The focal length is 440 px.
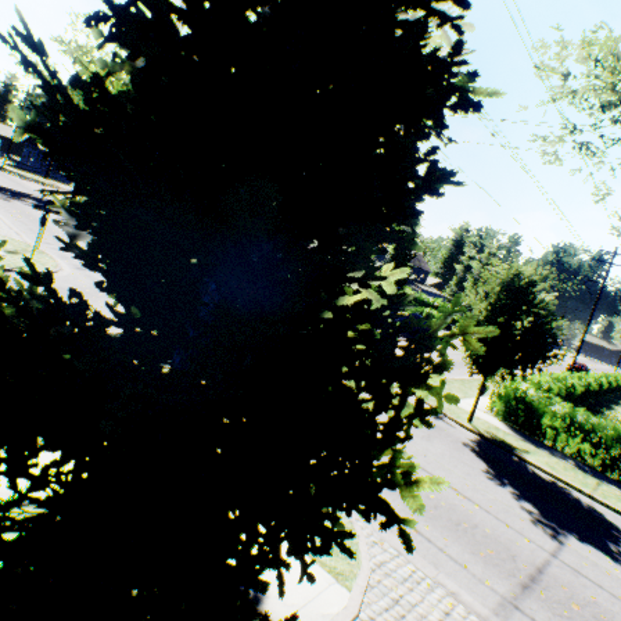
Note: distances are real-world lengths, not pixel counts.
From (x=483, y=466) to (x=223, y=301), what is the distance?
36.7 ft

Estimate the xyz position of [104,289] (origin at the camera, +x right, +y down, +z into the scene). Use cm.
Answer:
(-181, -22, 395)

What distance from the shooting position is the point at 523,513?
36.3ft

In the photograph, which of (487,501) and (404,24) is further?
(487,501)

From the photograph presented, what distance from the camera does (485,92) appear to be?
362cm

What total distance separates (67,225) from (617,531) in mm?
14406

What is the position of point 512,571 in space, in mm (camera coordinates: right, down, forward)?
(3641, 4617, 8496)

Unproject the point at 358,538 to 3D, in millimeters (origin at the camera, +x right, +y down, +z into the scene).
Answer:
(795, 3649, 7707)

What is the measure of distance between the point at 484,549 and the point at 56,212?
680 inches

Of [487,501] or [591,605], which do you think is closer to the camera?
[591,605]

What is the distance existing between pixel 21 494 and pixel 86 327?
2.32 m

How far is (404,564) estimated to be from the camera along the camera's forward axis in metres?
7.59

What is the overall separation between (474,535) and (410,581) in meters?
2.67

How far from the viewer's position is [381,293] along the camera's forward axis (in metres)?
41.8

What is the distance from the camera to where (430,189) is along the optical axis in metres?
3.33

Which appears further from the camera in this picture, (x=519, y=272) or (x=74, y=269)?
(x=74, y=269)

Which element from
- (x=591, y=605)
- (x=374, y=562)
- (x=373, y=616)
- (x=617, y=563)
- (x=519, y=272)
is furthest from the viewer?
(x=519, y=272)

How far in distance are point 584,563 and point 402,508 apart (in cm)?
405

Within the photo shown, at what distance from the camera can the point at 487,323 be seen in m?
16.3

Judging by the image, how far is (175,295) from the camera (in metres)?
4.35

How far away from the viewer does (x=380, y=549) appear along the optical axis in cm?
777

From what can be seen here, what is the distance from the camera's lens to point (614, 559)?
1041 cm

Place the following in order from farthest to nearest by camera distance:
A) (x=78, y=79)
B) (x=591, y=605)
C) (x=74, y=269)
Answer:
(x=74, y=269) → (x=591, y=605) → (x=78, y=79)
